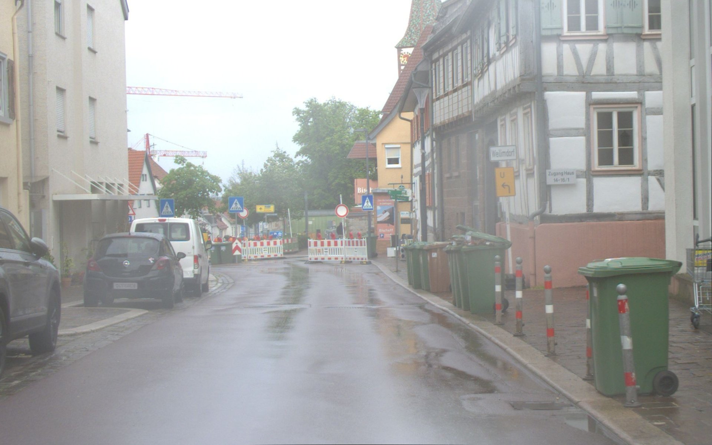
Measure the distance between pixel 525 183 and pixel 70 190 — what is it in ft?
45.5

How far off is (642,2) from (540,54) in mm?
2332

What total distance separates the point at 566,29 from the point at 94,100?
1678cm

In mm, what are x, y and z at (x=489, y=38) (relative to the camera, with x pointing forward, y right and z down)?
(35361, 3774, -4955)

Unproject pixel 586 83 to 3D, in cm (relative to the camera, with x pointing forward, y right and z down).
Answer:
(2608, 478, -275)

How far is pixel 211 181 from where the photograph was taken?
211ft

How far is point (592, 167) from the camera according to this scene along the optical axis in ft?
85.4

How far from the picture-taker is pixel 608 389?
973 centimetres

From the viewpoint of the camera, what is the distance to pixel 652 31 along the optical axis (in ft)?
84.7

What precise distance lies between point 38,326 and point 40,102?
73.7 feet

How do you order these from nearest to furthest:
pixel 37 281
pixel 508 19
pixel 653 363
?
pixel 653 363 < pixel 37 281 < pixel 508 19

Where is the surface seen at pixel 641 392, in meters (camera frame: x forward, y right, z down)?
(9.34, 2.12, 1.28)

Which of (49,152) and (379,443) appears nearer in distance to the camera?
(379,443)

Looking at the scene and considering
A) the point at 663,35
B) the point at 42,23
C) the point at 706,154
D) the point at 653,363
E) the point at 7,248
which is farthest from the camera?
the point at 42,23

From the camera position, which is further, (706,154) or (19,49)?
(19,49)

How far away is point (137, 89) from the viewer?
45.5 meters

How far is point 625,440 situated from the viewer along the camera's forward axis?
855 centimetres

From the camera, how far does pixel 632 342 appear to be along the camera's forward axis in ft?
30.6

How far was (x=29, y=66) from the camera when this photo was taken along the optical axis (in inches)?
1198

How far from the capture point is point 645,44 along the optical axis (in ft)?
85.1

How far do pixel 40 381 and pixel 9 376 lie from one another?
32 cm

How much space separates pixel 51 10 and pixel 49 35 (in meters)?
0.65

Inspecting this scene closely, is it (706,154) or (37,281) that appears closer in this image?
(37,281)
